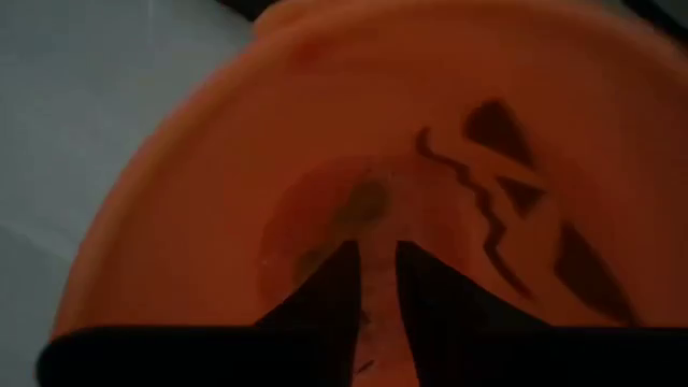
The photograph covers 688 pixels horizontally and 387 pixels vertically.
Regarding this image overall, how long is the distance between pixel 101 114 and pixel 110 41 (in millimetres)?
34

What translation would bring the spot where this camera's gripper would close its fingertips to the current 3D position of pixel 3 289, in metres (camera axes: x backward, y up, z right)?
(-0.045, -0.023, -0.162)

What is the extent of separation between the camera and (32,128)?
0.15 meters

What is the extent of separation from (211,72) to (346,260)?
0.407 feet

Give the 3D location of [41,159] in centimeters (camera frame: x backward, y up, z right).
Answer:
(-15.5, 1.6, -13.7)

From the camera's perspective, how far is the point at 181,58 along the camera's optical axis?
163mm

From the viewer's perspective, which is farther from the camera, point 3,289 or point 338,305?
point 3,289

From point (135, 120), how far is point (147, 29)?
0.04m

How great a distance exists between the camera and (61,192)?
6.16 inches

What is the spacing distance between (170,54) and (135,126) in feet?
0.12

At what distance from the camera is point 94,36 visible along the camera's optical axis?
0.16 m

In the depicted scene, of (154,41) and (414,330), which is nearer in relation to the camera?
(414,330)

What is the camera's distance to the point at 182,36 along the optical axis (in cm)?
16.3

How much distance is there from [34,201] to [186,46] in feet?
0.32

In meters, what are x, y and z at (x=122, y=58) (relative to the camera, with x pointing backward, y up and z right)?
(-0.159, 0.063, -0.103)

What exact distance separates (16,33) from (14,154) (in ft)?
0.17

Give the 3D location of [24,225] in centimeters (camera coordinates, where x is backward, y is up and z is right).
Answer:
(-15.4, -1.3, -14.4)

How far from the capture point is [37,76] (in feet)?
0.50

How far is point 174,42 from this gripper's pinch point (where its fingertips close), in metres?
0.14

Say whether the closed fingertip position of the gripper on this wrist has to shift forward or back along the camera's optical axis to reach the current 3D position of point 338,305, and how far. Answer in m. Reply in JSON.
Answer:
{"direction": "back", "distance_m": 0.043}

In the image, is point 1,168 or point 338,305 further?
point 1,168

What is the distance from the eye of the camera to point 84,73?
15.7cm

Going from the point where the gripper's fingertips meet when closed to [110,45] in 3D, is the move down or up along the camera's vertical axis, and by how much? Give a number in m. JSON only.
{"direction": "up", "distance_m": 0.087}

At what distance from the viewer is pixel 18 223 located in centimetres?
15.4

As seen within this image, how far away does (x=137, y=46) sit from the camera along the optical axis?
160 millimetres
